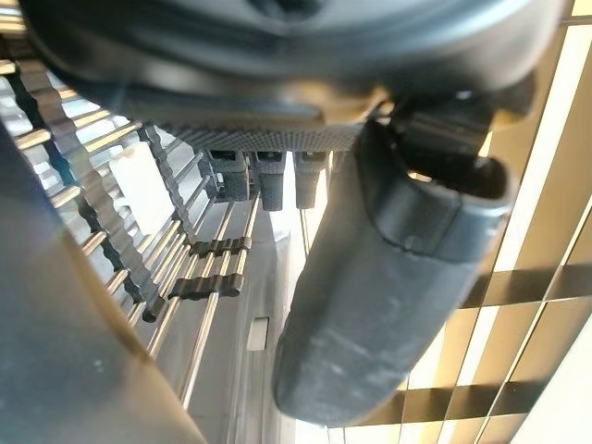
- Quick one: the point at (x=318, y=326) nearer the lens than the point at (x=193, y=43)? Yes or no?
= no
- Between the point at (x=91, y=285) and the point at (x=362, y=351), which is further from where the shot was taken?
= point at (x=91, y=285)
- Verify: the point at (x=369, y=412) has smaller depth from the camera than the point at (x=254, y=425). Yes or no?
= yes
- Estimate the distance between the camera and the point at (x=59, y=366). Use cm. Number only.
= 7.1
- how far is the point at (x=254, y=425) from the point at (x=318, y=326) in real life
Use cm. Number only.
= 24.7
- What is the direct line distance between the point at (x=193, y=43) and the point at (x=59, y=366)? Use cm. Number only.
= 8.2
- Compute the norm of the vector from the point at (x=362, y=351) to the point at (x=91, y=285). Use cm. Number only.
= 8.1
